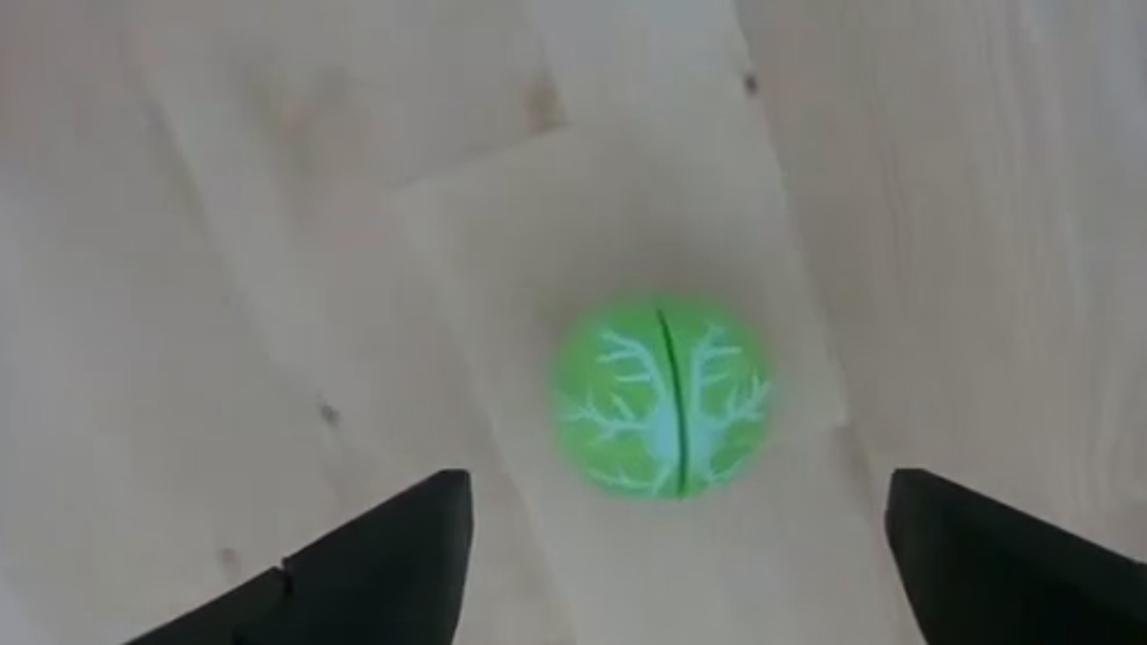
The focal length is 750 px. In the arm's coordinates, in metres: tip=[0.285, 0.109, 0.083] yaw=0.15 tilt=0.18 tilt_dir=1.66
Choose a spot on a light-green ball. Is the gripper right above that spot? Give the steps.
Light-green ball: pixel (662, 400)
Where the gripper would land: (665, 427)
Error right in the picture ≈ 0.000 m
Error up in the picture ≈ 0.005 m
Picture right, in the arm's axes = (cos(yaw), sin(yaw)) = (cos(0.15), sin(0.15)) = (0.989, 0.149)
Picture up, in the arm's axes = (-sin(yaw), cos(yaw)) = (-0.149, 0.989)
Move = error right × picture right + error up × picture up = 0.000 × (0.989, 0.149) + 0.005 × (-0.149, 0.989) = (-0.001, 0.005) m
Target = tip + move = (0.285, 0.109) + (-0.001, 0.005) = (0.284, 0.114) m
Length of the move = √((-0.001)² + 0.005²) = 0.005 m
Lined up (within 0.02 m)? 0.005 < 0.02, so yes
